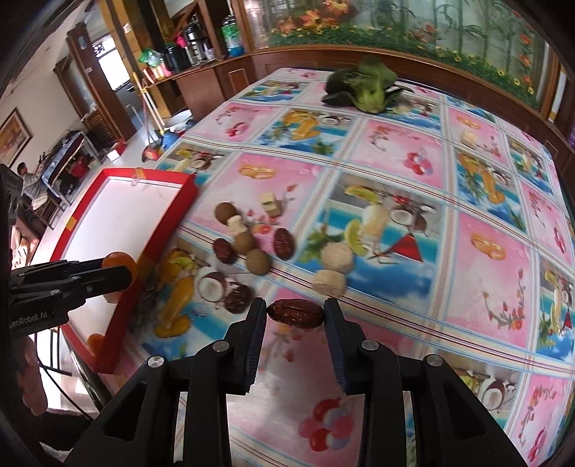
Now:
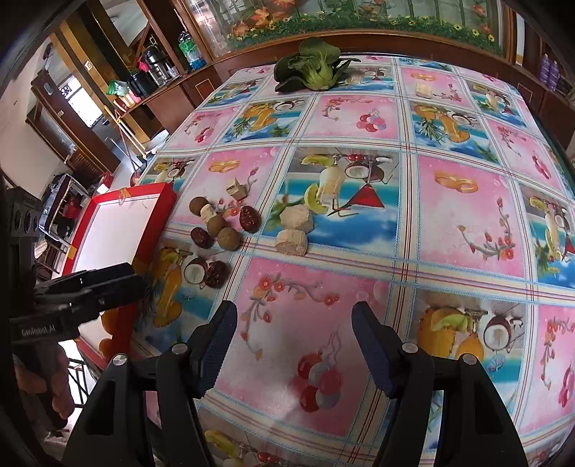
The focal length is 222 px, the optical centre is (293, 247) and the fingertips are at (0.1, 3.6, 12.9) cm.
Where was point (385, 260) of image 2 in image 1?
[415, 318]
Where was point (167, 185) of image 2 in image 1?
[189, 177]
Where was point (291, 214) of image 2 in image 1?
[334, 253]
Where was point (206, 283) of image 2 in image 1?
[224, 305]
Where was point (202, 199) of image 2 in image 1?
[231, 206]
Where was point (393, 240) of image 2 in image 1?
[425, 298]
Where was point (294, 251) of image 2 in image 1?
[329, 292]
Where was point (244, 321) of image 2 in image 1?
[263, 356]
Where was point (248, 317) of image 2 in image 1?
[268, 352]
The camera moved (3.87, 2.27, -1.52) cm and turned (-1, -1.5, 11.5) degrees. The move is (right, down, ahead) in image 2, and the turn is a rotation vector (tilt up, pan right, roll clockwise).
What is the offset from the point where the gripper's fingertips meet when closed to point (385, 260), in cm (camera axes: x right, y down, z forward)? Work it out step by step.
In image 1: (415, 318)
Lens distortion: too large to triangulate
Estimated depth ≈ 16.8 cm
Right of the camera ≈ 7.5 cm
Down from the camera ≈ 1.1 cm
From the fingertips = (right, down, depth) − fingertips = (7.5, 1.1, 16.8) − (0.1, 3.6, 12.9) = (7.4, -2.5, 3.9) cm
Between the fingers? no
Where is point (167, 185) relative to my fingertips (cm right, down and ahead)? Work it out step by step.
In image 1: (189, 177)
Lens distortion: too large to triangulate
Estimated depth ≈ 25.6 cm
Right of the camera ≈ -17.1 cm
Down from the camera ≈ -8.4 cm
From the fingertips = (right, down, depth) − fingertips = (-17.1, -8.4, 25.6) − (0.1, 3.6, 12.9) = (-17.2, -12.0, 12.7) cm
Between the fingers? no
